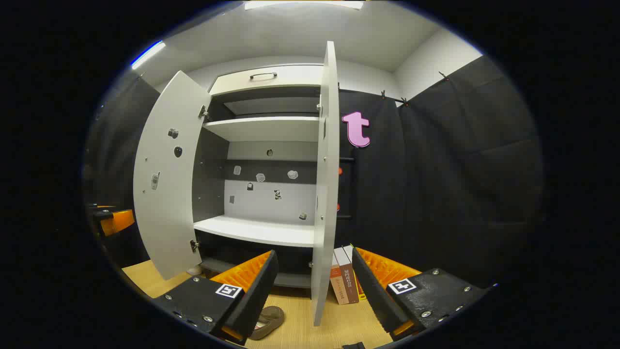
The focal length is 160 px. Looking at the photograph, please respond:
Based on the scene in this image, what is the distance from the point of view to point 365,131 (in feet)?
3.056

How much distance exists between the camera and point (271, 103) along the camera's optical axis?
652 mm

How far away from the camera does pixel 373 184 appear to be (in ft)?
2.882

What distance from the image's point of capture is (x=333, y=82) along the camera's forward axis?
0.232 meters

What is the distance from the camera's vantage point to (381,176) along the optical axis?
890 millimetres

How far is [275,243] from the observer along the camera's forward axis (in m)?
0.431

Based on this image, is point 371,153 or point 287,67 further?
point 371,153

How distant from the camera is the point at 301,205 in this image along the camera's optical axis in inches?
30.01

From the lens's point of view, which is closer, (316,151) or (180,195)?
(180,195)

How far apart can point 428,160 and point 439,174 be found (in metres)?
0.136

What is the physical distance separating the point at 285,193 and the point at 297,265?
398 mm

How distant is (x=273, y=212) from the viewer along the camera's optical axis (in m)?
0.747

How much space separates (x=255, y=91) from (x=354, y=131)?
64.4 cm

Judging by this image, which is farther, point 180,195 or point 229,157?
point 229,157

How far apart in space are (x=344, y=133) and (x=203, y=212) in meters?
0.917

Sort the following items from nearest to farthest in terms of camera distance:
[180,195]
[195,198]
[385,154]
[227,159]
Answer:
1. [180,195]
2. [195,198]
3. [227,159]
4. [385,154]

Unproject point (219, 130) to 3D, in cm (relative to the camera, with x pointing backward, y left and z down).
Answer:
(-56.4, 40.4, -24.1)

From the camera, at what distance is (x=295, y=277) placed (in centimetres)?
43.6

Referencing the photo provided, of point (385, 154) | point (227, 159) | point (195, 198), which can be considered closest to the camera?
point (195, 198)

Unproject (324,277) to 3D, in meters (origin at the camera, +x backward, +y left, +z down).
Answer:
(-0.201, -0.021, 0.183)

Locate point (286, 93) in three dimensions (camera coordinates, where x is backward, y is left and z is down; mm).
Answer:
(-545, 100, -397)

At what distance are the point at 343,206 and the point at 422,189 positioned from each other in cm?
52.0

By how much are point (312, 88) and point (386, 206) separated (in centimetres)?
83.0
